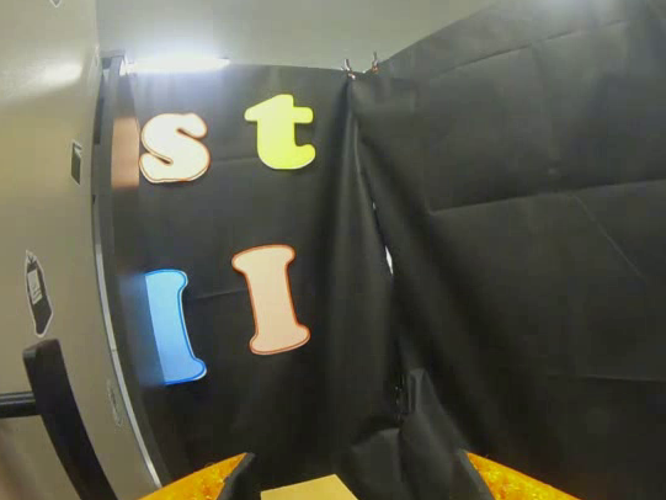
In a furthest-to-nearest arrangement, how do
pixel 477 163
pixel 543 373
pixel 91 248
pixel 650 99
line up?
1. pixel 477 163
2. pixel 543 373
3. pixel 650 99
4. pixel 91 248

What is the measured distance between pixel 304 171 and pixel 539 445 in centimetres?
101.7

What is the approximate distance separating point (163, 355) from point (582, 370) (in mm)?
902

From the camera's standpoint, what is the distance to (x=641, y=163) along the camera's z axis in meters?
0.520

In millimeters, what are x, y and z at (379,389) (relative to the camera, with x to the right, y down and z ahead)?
(131, 445, 1042)

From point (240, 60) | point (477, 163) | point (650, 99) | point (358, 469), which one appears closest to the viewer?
point (650, 99)

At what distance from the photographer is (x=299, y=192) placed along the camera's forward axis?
1.120m

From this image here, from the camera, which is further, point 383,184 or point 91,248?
point 383,184

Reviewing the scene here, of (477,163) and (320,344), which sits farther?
(320,344)

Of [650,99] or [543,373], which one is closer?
[650,99]

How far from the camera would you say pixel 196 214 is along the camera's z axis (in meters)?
0.978

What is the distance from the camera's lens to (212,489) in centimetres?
10.7

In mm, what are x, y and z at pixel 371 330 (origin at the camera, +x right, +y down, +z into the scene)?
(107, 256, 1081)

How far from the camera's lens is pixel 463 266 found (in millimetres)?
861

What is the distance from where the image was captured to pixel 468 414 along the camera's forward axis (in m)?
0.886

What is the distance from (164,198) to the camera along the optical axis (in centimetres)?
94.2

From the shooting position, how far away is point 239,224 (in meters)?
1.026

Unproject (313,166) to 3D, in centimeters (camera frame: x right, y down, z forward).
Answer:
(-6.0, -28.2, 115.6)

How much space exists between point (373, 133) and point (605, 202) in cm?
72.1

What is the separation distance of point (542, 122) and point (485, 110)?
0.156 m

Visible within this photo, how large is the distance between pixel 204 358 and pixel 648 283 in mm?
974

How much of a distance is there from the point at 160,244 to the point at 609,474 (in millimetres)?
1162

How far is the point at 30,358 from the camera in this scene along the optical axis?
0.089 metres
